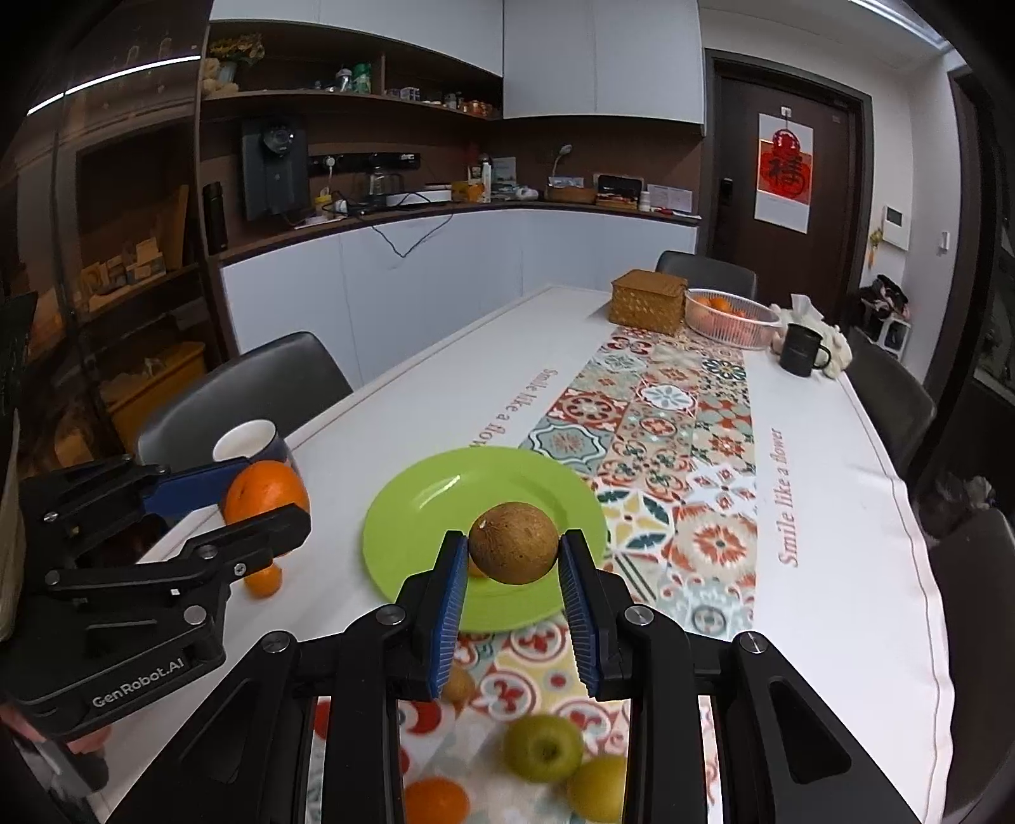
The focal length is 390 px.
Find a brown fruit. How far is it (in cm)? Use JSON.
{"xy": [512, 542], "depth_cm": 11.0}
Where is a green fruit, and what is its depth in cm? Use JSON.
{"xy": [544, 748], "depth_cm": 16.7}
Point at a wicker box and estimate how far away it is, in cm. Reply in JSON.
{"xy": [646, 298], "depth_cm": 78.6}
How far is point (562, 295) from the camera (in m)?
1.056
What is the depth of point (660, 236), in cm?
157.2
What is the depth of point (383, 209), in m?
1.191
